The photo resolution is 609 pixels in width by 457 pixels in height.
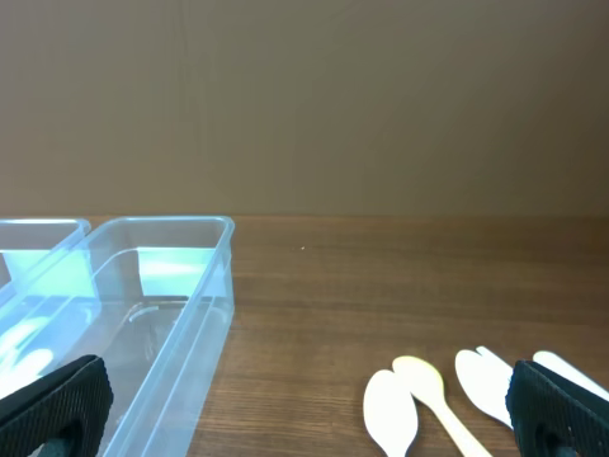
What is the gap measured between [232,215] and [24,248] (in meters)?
0.288

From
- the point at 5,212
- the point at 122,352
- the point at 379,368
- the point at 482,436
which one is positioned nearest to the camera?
the point at 482,436

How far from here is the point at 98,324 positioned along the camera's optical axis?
404 millimetres

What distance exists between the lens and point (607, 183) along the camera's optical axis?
0.560m

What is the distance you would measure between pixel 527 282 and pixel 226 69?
0.451 m

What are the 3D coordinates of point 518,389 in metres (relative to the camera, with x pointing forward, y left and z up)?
(0.091, -0.048, -0.036)

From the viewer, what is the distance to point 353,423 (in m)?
0.295

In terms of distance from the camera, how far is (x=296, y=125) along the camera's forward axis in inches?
22.47

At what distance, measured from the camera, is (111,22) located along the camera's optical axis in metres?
0.534

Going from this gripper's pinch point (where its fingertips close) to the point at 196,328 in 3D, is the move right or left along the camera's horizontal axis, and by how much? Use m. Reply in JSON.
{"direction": "left", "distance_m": 0.077}

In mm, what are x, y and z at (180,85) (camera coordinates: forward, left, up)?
(563, 169, 195)

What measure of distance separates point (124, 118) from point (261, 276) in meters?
0.322

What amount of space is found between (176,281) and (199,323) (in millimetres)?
133

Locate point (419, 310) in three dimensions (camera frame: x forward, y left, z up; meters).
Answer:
(0.409, -0.115, -0.082)

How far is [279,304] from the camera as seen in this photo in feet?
1.402

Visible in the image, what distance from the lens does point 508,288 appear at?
17.08 inches

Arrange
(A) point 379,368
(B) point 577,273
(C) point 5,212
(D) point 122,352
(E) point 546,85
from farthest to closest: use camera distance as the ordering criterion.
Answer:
(C) point 5,212 > (E) point 546,85 > (B) point 577,273 > (D) point 122,352 > (A) point 379,368

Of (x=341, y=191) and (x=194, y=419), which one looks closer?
(x=194, y=419)

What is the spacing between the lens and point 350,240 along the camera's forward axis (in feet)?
1.796

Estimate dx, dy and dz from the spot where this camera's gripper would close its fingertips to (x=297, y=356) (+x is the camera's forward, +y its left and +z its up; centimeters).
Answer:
(26.4, 0.7, -7.6)

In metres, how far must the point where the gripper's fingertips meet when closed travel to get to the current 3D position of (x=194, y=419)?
0.236

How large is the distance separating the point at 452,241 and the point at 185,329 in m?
0.380

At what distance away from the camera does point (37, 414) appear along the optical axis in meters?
0.071

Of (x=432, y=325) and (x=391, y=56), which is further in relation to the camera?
(x=391, y=56)

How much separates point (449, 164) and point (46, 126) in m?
0.594

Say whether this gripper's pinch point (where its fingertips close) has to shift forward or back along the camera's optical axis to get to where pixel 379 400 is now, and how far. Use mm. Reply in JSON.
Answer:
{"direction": "forward", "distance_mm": 201}

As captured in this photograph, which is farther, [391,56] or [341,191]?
[341,191]
